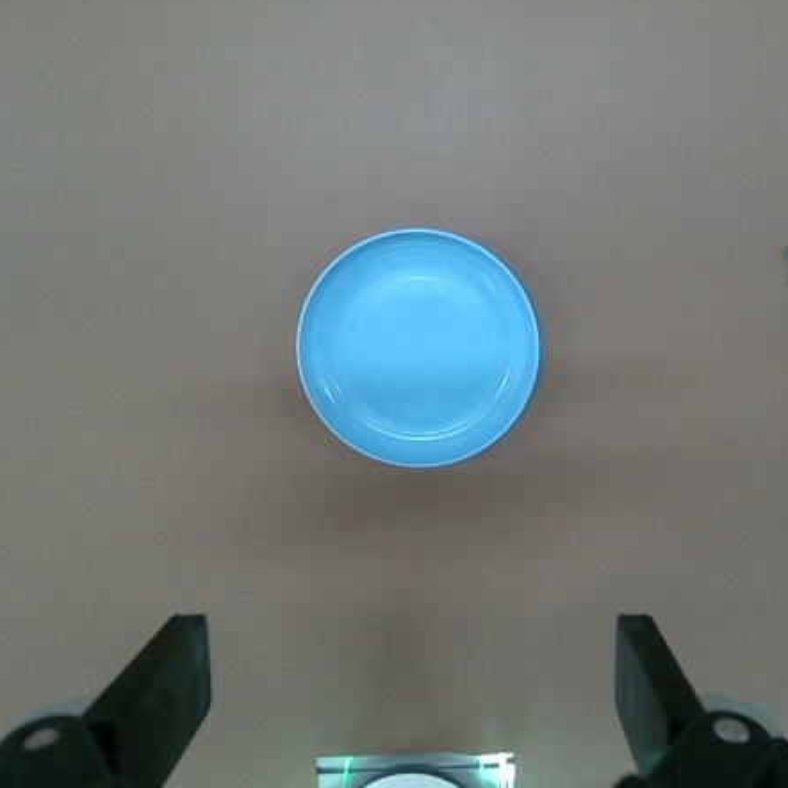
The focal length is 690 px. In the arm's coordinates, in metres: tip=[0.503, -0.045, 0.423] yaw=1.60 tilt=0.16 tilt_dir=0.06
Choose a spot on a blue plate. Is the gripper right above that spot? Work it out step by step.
Blue plate: at (419, 337)
Spot straight below the gripper: (443, 318)
Offset right in the image ≈ -0.020 m
Offset up in the image ≈ -0.015 m
Image right, in the arm's axes = (cos(yaw), sin(yaw)) = (cos(1.60), sin(1.60)) = (-0.029, 1.000)
Image up, in the arm's axes = (-sin(yaw), cos(yaw)) = (-1.000, -0.029)
Move = offset right × image right + offset up × image up = -0.020 × (-0.029, 1.000) + (-0.015) × (-1.000, -0.029) = (0.016, -0.020) m
New position = tip + move = (0.503, -0.045) + (0.016, -0.020) = (0.519, -0.065) m
Distance to move = √(0.016² + (-0.020)²) = 0.026 m
Lined up (within 0.02 m)? 0.026 ≥ 0.02, so no
